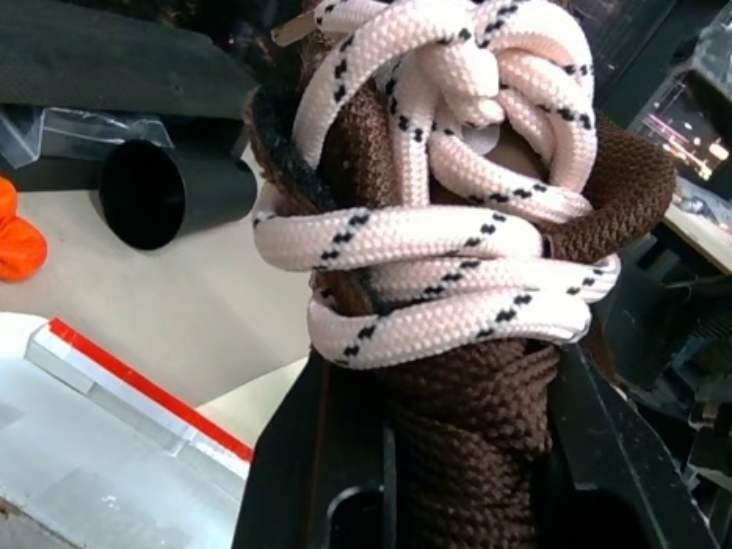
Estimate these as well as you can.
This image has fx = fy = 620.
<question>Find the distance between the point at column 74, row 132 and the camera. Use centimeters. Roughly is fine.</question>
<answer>46</answer>
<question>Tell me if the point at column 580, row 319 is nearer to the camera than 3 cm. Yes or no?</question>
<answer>no</answer>
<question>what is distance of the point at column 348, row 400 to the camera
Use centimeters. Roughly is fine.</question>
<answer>7</answer>
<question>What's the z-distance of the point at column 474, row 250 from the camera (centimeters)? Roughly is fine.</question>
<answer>6</answer>
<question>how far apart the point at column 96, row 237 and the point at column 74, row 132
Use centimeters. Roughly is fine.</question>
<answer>8</answer>
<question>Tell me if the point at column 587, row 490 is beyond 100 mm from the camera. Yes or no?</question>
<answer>no</answer>
